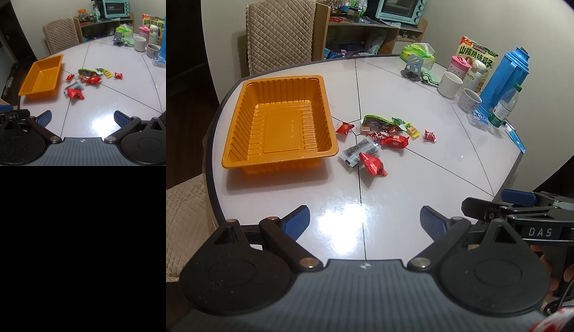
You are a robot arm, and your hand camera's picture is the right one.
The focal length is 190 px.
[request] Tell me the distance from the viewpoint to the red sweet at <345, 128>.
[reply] roughly 431mm
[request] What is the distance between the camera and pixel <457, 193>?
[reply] roughly 422mm
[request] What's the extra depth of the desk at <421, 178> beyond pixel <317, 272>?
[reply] roughly 367mm
